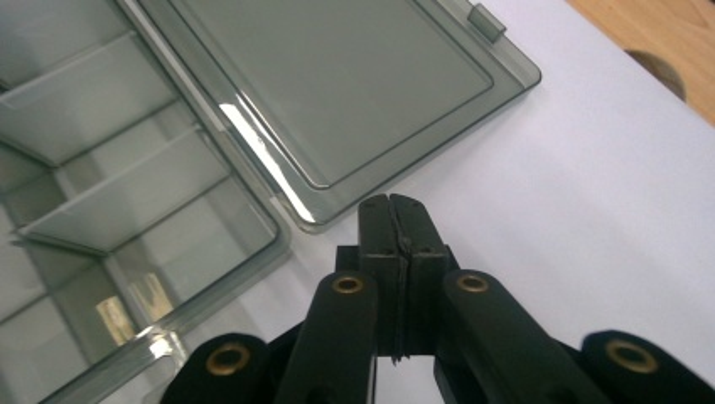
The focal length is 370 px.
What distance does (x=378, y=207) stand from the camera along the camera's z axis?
0.325 ft

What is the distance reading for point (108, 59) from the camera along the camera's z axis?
0.136m

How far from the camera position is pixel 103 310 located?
0.142 m

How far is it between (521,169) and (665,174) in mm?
67

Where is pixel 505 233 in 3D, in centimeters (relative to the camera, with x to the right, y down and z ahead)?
(6.3, 1.3, 15.6)

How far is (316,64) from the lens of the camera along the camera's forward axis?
0.588 feet

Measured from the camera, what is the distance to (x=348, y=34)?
0.604 feet

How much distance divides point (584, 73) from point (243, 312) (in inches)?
7.79

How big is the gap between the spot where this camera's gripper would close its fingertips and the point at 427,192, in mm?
55

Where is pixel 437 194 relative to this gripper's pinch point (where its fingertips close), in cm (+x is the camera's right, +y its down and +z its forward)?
(2.7, -1.0, 4.9)

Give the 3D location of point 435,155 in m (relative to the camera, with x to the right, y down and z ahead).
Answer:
(0.036, -0.021, 0.166)

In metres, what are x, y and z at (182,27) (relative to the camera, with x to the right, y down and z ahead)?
(-0.087, -0.087, 0.183)

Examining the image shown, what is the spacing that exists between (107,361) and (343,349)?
87 millimetres

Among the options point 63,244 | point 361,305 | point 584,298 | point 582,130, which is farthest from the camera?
point 582,130

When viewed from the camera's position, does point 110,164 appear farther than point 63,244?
Yes

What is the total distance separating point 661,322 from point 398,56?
0.529ft

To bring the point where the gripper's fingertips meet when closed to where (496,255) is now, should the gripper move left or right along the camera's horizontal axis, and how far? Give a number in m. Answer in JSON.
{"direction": "right", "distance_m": 0.049}

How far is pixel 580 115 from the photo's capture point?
0.176 meters

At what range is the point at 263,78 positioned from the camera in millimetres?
176

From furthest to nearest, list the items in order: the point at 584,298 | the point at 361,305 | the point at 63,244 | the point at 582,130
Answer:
the point at 582,130
the point at 584,298
the point at 63,244
the point at 361,305

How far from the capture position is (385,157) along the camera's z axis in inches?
6.49

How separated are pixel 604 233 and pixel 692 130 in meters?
0.075

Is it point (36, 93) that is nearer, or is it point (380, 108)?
point (36, 93)

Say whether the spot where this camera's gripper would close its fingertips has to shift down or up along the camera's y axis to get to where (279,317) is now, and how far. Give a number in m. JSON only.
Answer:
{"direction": "down", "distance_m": 0.040}

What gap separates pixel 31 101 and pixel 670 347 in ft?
0.843

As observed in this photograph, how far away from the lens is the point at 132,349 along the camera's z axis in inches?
4.07

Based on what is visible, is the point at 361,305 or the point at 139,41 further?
the point at 139,41
